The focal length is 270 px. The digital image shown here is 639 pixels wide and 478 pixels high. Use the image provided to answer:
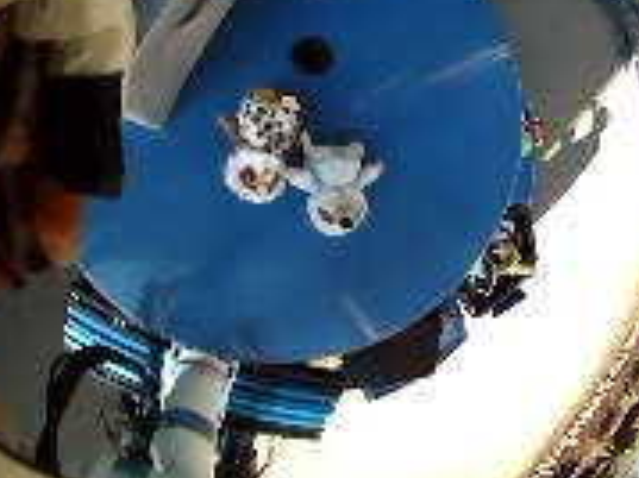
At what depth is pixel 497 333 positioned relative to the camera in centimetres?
173.4

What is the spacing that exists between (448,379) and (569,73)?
2916mm

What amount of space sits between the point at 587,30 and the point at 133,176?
4.197 metres

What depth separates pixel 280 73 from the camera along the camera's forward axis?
0.395m

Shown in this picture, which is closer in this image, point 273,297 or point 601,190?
point 273,297

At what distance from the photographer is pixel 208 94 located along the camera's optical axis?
0.381 metres

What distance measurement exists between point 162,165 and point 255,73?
0.678ft

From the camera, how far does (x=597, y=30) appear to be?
4.858 feet

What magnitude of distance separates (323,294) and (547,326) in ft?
8.507

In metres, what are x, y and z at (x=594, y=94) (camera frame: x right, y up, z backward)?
(2.858, 1.455, -1.601)

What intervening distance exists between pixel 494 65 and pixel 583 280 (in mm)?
2850

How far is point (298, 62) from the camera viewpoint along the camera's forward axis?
0.394 meters

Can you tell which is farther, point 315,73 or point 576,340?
point 576,340

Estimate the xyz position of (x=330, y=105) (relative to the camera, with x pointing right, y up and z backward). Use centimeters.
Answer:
(1.1, 22.3, -41.9)

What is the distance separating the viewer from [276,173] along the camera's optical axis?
363 millimetres

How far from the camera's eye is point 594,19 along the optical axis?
1.446 meters

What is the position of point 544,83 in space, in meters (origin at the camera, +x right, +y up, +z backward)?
(1.752, 1.202, -1.412)

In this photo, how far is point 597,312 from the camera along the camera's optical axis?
210.3cm

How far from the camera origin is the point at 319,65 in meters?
0.400

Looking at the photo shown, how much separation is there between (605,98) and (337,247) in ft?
12.193

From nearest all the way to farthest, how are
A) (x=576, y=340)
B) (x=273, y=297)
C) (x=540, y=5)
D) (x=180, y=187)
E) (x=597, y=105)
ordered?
(x=180, y=187)
(x=273, y=297)
(x=540, y=5)
(x=597, y=105)
(x=576, y=340)

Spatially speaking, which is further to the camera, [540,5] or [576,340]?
[576,340]

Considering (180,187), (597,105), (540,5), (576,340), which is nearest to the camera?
(180,187)
